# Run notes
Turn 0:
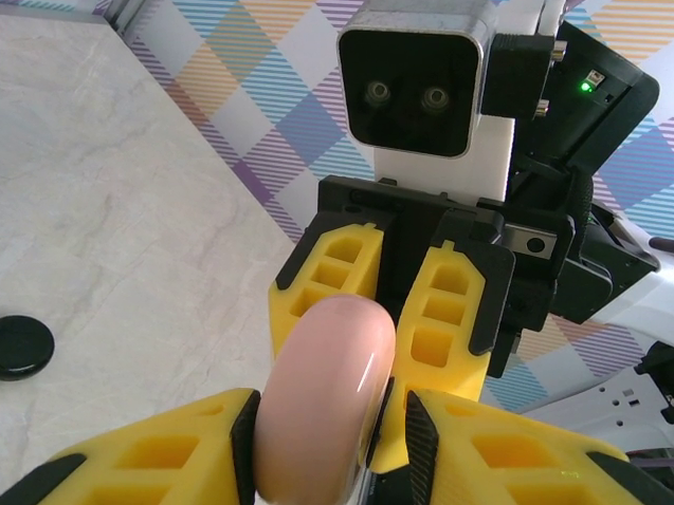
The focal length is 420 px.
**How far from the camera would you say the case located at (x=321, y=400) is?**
2.8 in.

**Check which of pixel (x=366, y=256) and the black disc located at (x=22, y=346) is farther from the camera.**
The black disc located at (x=22, y=346).

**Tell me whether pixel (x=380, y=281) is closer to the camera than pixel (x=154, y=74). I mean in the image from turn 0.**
Yes.

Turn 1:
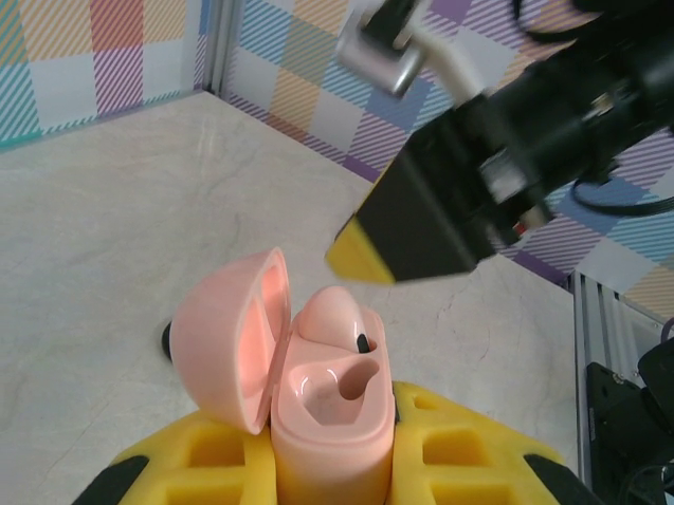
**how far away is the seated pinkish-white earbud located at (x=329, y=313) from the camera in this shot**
3.2 in.

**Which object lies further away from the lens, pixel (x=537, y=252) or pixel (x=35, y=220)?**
Pixel (x=537, y=252).

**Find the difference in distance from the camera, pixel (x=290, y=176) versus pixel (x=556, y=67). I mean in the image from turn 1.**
17.5 in.

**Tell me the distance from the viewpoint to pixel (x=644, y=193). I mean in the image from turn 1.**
23.8 in.

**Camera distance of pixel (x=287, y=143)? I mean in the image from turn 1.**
27.6 in.

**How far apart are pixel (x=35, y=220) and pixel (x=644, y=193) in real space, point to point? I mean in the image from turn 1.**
30.7 in.

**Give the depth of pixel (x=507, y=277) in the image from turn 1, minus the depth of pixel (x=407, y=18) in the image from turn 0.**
19.9 in.

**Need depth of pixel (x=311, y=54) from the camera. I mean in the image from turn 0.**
25.4 in.

